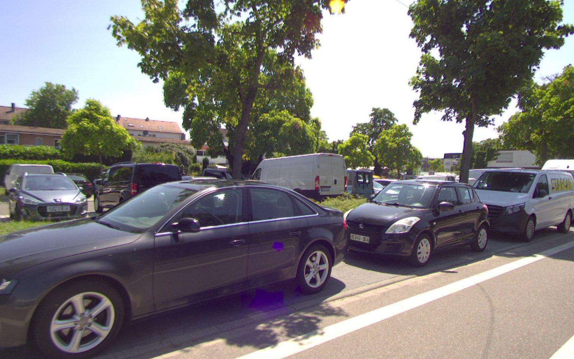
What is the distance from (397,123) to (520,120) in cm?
3626

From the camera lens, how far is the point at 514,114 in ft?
70.4

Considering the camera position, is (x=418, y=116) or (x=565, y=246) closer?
(x=565, y=246)

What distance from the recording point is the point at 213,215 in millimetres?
5348

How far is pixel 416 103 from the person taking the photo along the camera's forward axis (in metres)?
16.1

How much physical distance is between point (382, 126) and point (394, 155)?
13.5 metres

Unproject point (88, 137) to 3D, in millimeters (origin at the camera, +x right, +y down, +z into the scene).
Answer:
(-14288, -2909, 26790)

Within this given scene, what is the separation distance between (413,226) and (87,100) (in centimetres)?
2859

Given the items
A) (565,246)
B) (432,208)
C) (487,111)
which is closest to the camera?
(432,208)

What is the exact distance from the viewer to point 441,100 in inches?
628

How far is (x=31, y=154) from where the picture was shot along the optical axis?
99.2 feet

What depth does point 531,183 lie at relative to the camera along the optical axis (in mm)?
10311

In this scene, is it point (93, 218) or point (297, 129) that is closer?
point (93, 218)

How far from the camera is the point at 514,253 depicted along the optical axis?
8.07 meters

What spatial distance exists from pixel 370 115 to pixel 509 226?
2297 inches

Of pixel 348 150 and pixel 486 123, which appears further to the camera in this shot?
pixel 348 150

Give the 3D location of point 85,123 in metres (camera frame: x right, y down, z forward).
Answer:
(-14.44, -3.85, 26.68)

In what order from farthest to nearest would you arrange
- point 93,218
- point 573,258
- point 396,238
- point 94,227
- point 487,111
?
1. point 487,111
2. point 573,258
3. point 396,238
4. point 93,218
5. point 94,227

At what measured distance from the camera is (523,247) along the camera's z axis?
885 centimetres

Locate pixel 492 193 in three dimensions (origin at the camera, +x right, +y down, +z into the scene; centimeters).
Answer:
(562, 36, 1019)

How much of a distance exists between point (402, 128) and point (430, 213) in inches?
1960

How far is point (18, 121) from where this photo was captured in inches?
2802

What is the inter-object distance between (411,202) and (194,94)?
17.5 feet
